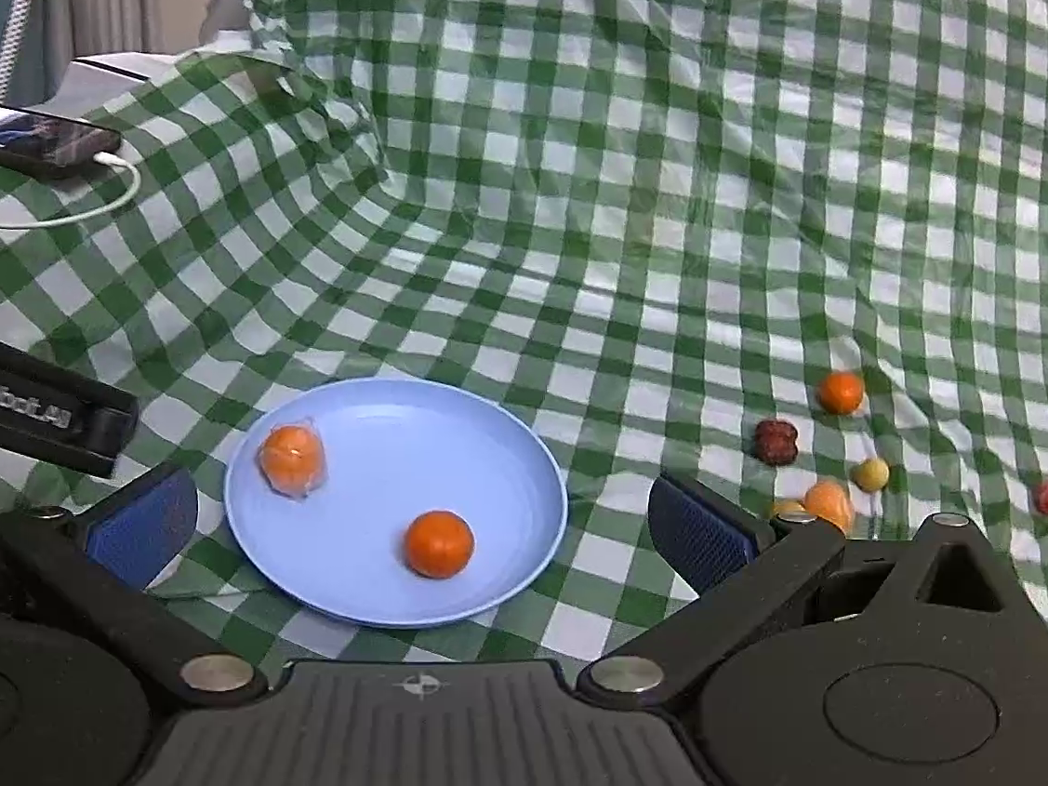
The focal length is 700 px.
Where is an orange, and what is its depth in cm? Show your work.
Pixel: (437, 539)
Opposite edges: (403, 544), (473, 544)
Span in the image = 473 − 403 = 70 px
Physical span ≈ 3.7 cm
Distance = focal length × physical span ÷ span in the image = 700 × 3.7 ÷ 70 = 37.0 cm
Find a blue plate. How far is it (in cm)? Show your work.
Pixel: (411, 447)
Opposite edges: (224, 502), (565, 502)
Span in the image = 565 − 224 = 341 px
Physical span ≈ 19.6 cm
Distance = focal length × physical span ÷ span in the image = 700 × 19.6 ÷ 341 = 40.2 cm
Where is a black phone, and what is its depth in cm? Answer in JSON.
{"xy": [29, 140], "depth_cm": 43.0}
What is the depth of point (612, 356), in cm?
55.2
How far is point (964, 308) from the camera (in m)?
0.544
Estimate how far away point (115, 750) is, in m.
0.043
